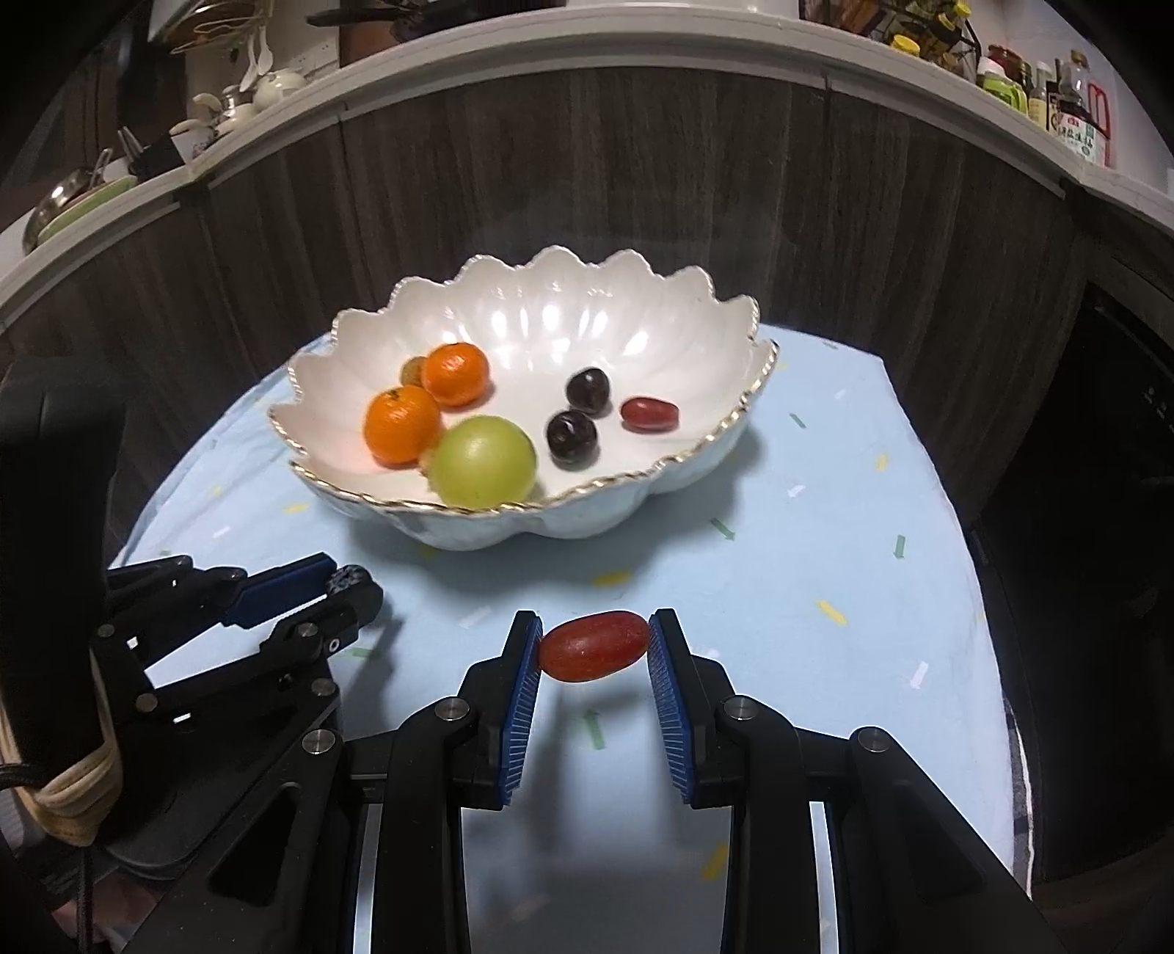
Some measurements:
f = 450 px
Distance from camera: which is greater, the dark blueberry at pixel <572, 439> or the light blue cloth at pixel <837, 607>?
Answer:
dark blueberry
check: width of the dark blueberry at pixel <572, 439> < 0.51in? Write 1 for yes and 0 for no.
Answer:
0
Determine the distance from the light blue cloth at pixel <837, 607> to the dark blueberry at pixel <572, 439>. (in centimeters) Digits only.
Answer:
15.2
